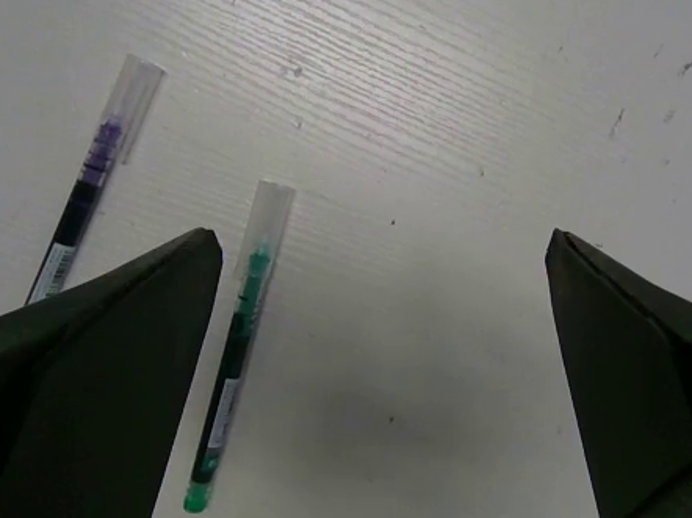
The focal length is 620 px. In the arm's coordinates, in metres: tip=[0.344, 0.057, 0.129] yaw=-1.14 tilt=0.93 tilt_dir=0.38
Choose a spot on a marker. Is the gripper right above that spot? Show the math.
Marker: at (271, 205)
Where the gripper would land: (375, 225)
Offset right in the picture ~ -0.044 m
Offset up in the picture ~ 0.008 m
Picture right, in the arm's axes = (cos(yaw), sin(yaw)) = (cos(-1.14), sin(-1.14)) = (0.418, -0.909)
Picture up, in the arm's axes = (-sin(yaw), cos(yaw)) = (0.909, 0.418)
Move = offset right * picture right + offset up * picture up = -0.044 * (0.418, -0.909) + 0.008 * (0.909, 0.418) = (-0.011, 0.043) m
New position = tip + move = (0.344, 0.057) + (-0.011, 0.043) = (0.333, 0.100) m
Length of the move = sqrt((-0.011)**2 + 0.043**2) = 0.044 m
Lined up (within 0.02 m)? 0.044 >= 0.02, so no
